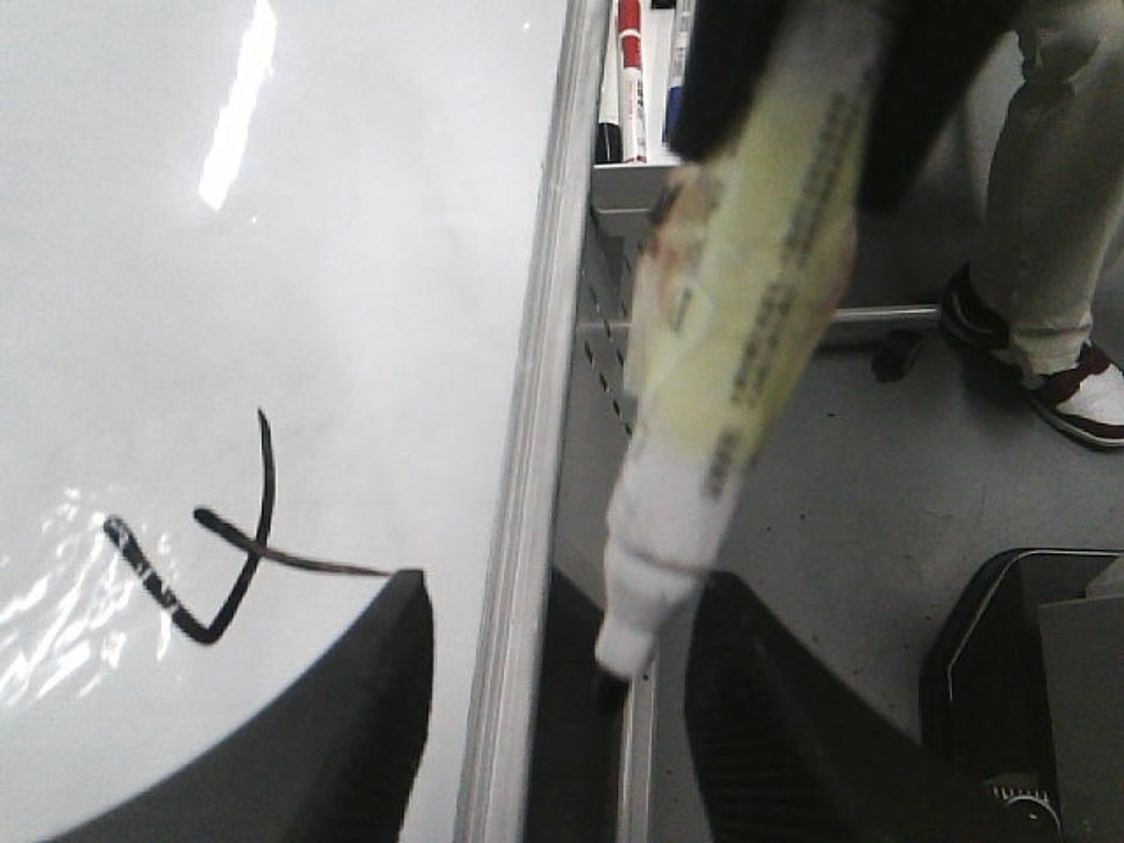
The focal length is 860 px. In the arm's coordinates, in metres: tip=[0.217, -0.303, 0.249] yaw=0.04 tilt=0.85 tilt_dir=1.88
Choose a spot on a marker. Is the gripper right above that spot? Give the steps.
Marker: at (634, 132)
Spot straight below the gripper: (567, 638)
Offset right in the picture ≈ -0.034 m (measured parallel to the ground, though from here the point appears right of the landing spot)
Offset up in the picture ≈ 0.343 m
Picture right, in the arm's axes = (cos(yaw), sin(yaw)) = (cos(0.04), sin(0.04)) = (0.999, 0.040)
Picture up, in the arm's axes = (-sin(yaw), cos(yaw)) = (-0.040, 0.999)
Move = offset right * picture right + offset up * picture up = -0.034 * (0.999, 0.040) + 0.343 * (-0.040, 0.999) = (-0.048, 0.341) m
New position = tip + move = (0.217, -0.303) + (-0.048, 0.341) = (0.169, 0.038) m
Length of the move = sqrt((-0.048)^2 + 0.341^2) = 0.344 m
Lined up (within 0.02 m)? 0.344 >= 0.02, so no
